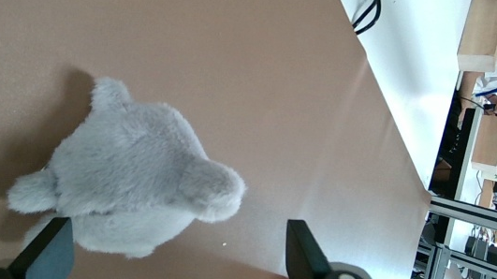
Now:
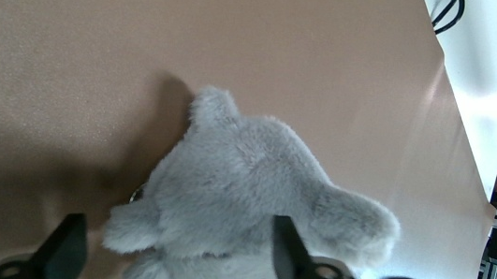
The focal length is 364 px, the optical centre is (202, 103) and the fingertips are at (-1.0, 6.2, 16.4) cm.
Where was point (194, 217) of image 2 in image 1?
[82, 182]
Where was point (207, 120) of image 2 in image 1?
[101, 105]
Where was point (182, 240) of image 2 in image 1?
[73, 201]
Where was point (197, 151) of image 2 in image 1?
[89, 130]
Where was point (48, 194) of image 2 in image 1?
out of view
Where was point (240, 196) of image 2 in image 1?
[120, 165]
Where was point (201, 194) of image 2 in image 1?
[88, 163]
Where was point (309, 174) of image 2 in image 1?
[183, 148]
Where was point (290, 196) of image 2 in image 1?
[163, 165]
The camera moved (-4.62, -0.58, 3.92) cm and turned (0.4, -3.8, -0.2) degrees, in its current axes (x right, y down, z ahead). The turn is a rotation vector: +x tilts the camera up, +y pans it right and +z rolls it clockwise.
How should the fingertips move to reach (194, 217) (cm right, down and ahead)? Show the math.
Same point in image 1: (82, 182)
Lens distortion: small
With the camera's turn undone = (82, 182) rotated by (-0.4, 3.8, 0.2) degrees = (108, 183)
Disparity in x = 108 - 194 = -86 px
Pixels from centre = 108 - 202 = -94 px
Depth = (focal length * move right - pixels from centre * move ahead) / disparity = (364 * (-4.62) - (-94) * 3.92) / (-86) = (-1681.68 - (-368.48)) / (-86) = -1313.2 / (-86) = 15.3 cm
Right of the camera = (x - centre x) * depth / focal length = (194 - 202) * 15.3 / 364 = -0.3 cm
Down from the camera = (y - centre y) * depth / focal length = (217 - 103) * 15.3 / 364 = 4.8 cm
From the fingertips = (right, down, depth) - fingertips = (-0.3, 4.8, 15.3) - (-1.0, 6.2, 16.4) = (0.7, -1.4, -1.1) cm
Would closing now pinch that exact spot? maybe
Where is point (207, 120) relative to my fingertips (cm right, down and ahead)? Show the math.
Same point in image 1: (101, 105)
Lens distortion: small
With the camera's turn undone = (101, 105) rotated by (-0.4, 3.8, 0.2) degrees = (127, 107)
Disparity in x = 127 - 207 = -80 px
Pixels from centre = 127 - 202 = -75 px
Depth = (focal length * move right - pixels from centre * move ahead) / disparity = (364 * (-4.62) - (-75) * 3.92) / (-80) = (-1681.68 - (-294)) / (-80) = -1387.68 / (-80) = 17.3 cm
Right of the camera = (x - centre x) * depth / focal length = (207 - 202) * 17.3 / 364 = 0.2 cm
Down from the camera = (y - centre y) * depth / focal length = (120 - 103) * 17.3 / 364 = 0.8 cm
From the fingertips = (right, down, depth) - fingertips = (0.2, 0.8, 17.3) - (-1.0, 6.2, 16.4) = (1.2, -5.4, 0.9) cm
Would closing now pinch that exact spot? no
